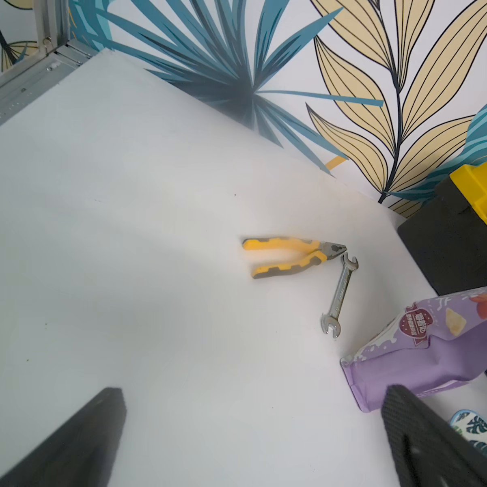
When the gripper slides sideways to push the lilac pouch, which side of the gripper leads, right or left, from the camera's view?
A: right
B: left
Answer: A
With sorted(objs, key=lambda o: -o.x), would the lilac pouch appear after or before a detection at the image's centre column?
A: before
B: after
Answer: A
